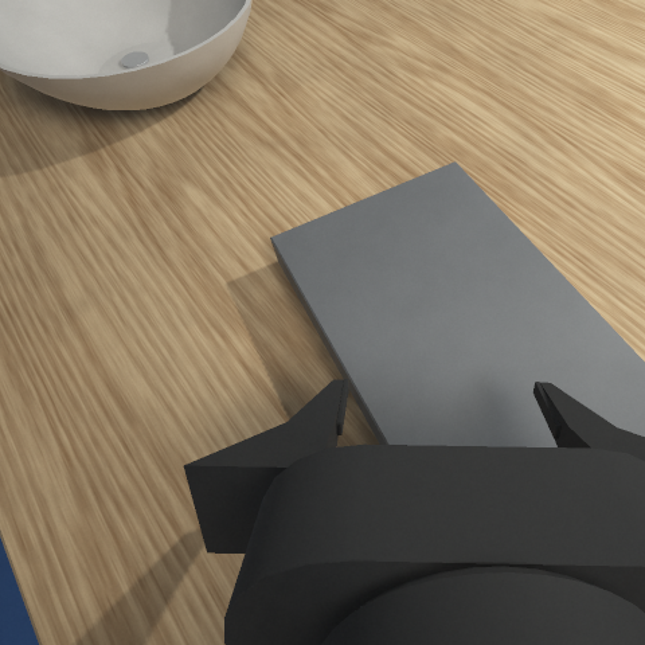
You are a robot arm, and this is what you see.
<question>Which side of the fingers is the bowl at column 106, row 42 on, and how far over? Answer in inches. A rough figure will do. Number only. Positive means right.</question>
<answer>-10</answer>
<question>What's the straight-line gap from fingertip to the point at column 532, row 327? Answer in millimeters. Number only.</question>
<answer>65</answer>
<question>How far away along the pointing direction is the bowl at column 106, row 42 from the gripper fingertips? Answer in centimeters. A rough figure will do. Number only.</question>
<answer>27</answer>
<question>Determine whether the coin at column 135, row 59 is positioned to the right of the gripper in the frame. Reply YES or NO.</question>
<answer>NO</answer>
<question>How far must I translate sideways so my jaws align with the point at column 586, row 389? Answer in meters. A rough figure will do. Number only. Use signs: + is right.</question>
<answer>0.06</answer>
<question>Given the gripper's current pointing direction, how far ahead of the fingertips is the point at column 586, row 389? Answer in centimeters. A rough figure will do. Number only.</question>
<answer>2</answer>
